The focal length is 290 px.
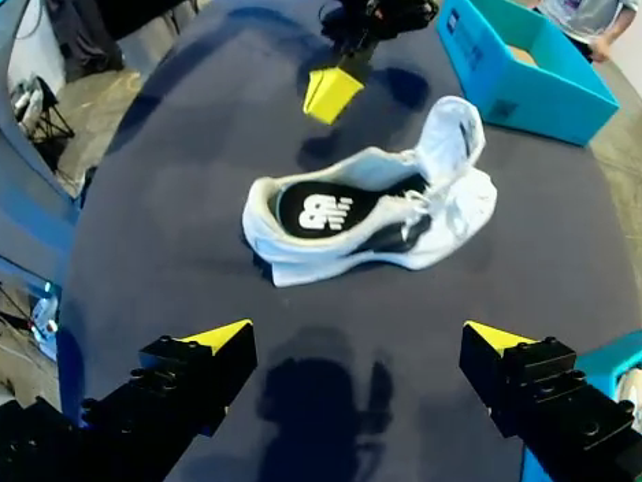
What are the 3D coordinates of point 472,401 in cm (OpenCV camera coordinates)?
(16.5, 18.9, 25.9)

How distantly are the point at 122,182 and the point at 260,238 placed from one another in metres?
0.298

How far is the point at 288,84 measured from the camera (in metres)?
0.430

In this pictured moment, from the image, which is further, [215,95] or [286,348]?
[215,95]

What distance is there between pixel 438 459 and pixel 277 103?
1.750ft

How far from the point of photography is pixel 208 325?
29.6 cm

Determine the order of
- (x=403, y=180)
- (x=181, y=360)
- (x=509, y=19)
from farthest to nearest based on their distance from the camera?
(x=509, y=19) → (x=403, y=180) → (x=181, y=360)

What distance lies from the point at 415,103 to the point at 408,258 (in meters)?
0.276

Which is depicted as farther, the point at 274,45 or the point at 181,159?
the point at 274,45

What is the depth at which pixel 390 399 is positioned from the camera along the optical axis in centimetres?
26.7

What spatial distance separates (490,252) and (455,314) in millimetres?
98

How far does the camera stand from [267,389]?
0.895ft

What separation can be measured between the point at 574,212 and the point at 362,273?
1.259 feet

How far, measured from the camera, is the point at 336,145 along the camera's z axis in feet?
1.248

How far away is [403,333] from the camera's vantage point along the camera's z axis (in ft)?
0.960

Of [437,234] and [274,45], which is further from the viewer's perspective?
[274,45]

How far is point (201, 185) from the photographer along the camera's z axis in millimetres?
359

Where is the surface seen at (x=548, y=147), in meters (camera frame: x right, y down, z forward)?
(0.419, -0.172, 0.392)

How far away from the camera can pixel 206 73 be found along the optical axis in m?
0.450

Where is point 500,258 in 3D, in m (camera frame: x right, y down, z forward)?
(0.229, 0.026, 0.320)

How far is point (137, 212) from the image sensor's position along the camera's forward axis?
1.131ft

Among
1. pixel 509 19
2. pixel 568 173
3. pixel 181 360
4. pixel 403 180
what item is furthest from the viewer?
pixel 509 19

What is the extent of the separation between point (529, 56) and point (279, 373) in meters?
0.907
